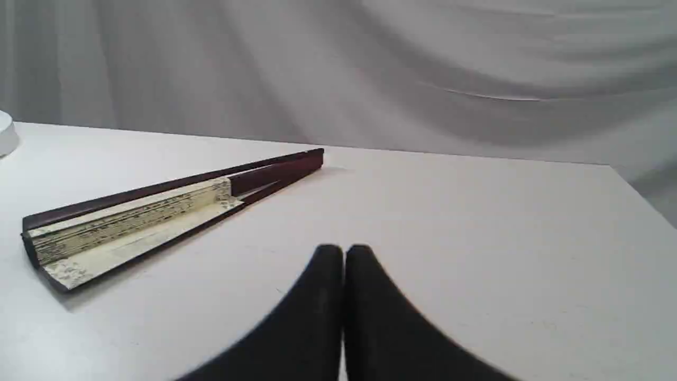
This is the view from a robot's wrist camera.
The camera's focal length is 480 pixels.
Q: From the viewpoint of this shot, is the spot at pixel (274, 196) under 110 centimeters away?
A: Yes.
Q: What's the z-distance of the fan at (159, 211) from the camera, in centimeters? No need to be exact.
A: About 49 centimeters.
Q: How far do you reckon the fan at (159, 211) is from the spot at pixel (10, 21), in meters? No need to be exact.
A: About 1.20 meters.
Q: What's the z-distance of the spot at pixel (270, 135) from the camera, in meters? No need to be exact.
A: About 1.50 meters.
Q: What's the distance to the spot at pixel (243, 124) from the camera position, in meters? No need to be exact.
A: About 1.48 meters.
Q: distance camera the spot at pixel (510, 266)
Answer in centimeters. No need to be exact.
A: About 46 centimeters.
